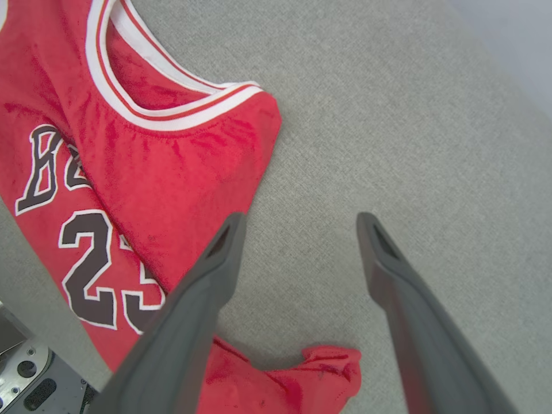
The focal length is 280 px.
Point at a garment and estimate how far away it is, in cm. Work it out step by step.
Location: (125, 145)
Edge pixels: (3, 199), (197, 77)
Size in the image = √((197 - 3)² + (199 - 77)²) = 229 px
Actual size ≈ 16.7 cm
Depth = focal length · actual size / size in the image = 280 · 16.7 / 229 = 20.4 cm
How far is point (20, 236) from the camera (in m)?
0.217
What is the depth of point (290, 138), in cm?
23.8
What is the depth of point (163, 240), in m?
0.202
